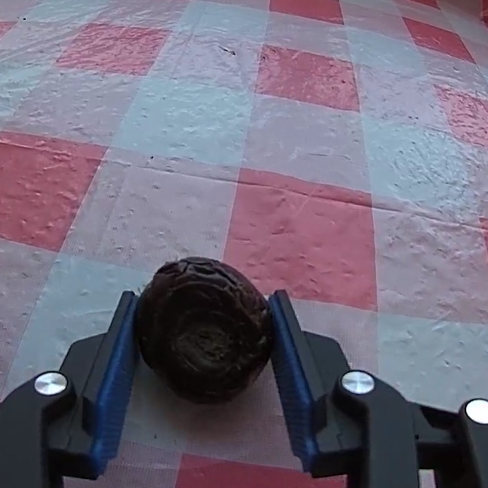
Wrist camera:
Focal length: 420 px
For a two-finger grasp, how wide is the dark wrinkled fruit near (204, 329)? 0.038 m, roughly.
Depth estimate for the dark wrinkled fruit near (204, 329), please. About 0.104 m from the camera.
